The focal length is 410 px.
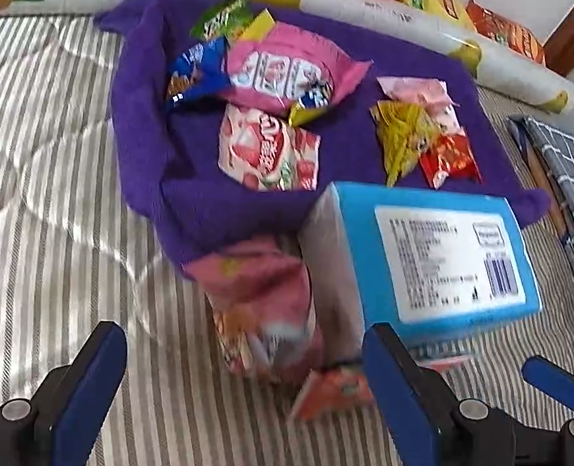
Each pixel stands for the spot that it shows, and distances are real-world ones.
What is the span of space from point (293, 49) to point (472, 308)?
7.67 inches

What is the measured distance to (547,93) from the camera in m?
0.50

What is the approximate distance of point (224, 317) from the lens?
18.7cm

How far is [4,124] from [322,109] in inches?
8.62

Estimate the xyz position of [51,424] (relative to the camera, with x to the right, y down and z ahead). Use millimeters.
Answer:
(-46, 39, 65)

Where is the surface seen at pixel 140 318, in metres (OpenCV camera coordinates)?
(-0.076, 0.045, 0.201)

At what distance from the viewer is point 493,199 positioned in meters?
0.27

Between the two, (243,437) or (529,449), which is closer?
(529,449)

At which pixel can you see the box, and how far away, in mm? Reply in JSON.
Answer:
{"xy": [437, 254], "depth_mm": 216}

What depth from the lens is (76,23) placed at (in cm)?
28.3

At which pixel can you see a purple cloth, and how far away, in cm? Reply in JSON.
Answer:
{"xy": [146, 161], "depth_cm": 19.7}

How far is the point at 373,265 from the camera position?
0.647 feet

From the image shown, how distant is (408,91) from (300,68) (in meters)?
0.13

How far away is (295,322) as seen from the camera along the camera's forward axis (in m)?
0.17

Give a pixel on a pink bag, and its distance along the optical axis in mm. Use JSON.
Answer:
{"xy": [285, 72], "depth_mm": 249}

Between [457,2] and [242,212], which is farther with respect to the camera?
[457,2]

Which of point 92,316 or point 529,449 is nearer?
point 529,449

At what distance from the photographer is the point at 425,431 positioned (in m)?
0.07

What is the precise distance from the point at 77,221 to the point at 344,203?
150 millimetres

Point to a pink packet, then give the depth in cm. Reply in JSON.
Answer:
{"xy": [265, 313], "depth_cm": 17.3}

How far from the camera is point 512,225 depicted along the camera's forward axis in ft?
0.85
